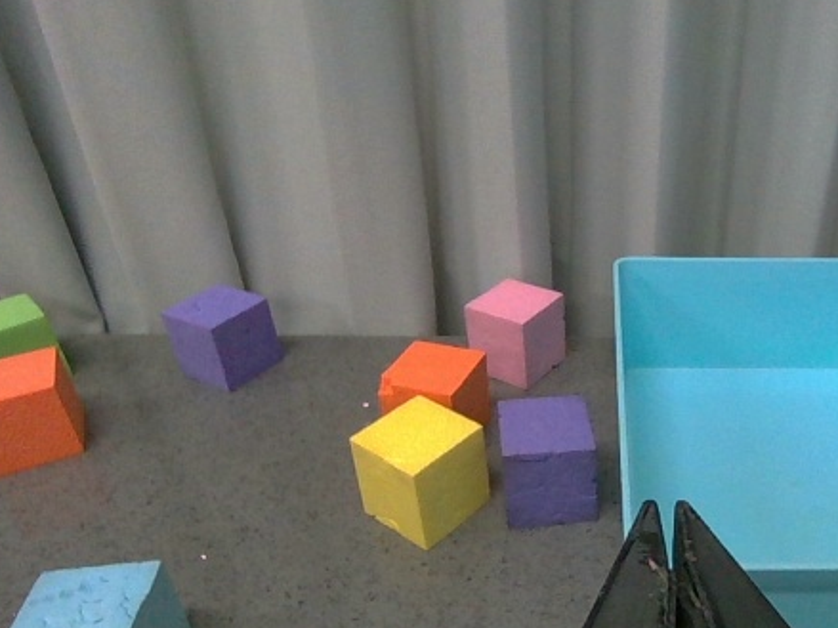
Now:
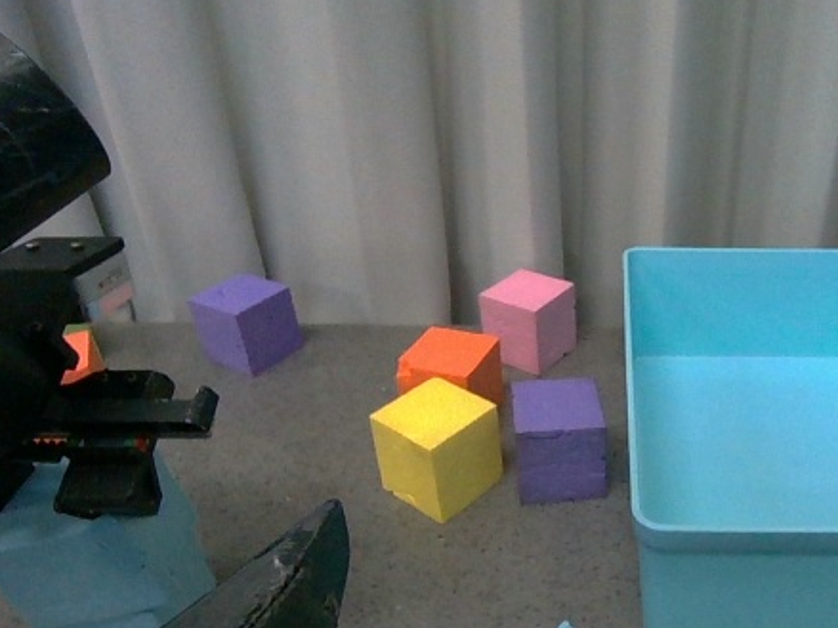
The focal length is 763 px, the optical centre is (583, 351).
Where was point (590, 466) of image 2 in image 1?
[581, 489]
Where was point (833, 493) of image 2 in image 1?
[832, 514]
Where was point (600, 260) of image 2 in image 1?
[590, 267]
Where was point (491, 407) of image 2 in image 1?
[476, 428]
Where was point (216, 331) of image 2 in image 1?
[191, 345]
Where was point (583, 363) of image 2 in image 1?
[572, 376]
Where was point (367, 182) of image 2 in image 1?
[348, 189]
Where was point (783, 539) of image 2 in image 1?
[784, 577]
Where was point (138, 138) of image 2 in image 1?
[107, 145]
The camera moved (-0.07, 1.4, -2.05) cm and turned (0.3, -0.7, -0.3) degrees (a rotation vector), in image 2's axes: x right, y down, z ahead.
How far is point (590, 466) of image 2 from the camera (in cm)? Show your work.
In image 1: (581, 489)
Lens distortion: small
Corrected for the turn = (581, 489) rotated by (-0.3, 0.7, 0.3) degrees = (590, 493)
Disparity in y = 493 − 466 = 27 px
Pixels from centre = 493 − 351 = 142 px
Depth = (focal length × move down − pixels from centre × move ahead) ÷ disparity = (763 × 1.4 − 142 × (-2.05)) ÷ 27 = (1068.2 − (-291.1)) ÷ 27 = 1359.3 ÷ 27 = 50.3 cm
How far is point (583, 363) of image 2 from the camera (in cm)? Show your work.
In image 1: (572, 376)
Lens distortion: small
Corrected for the turn = (572, 376) rotated by (-0.3, 0.7, 0.3) degrees = (581, 380)
Disparity in y = 380 − 363 = 17 px
Pixels from centre = 380 − 351 = 29 px
Depth = (focal length × move down − pixels from centre × move ahead) ÷ disparity = (763 × 1.4 − 29 × (-2.05)) ÷ 17 = (1068.2 − (-59.45)) ÷ 17 = 1127.65 ÷ 17 = 66.3 cm
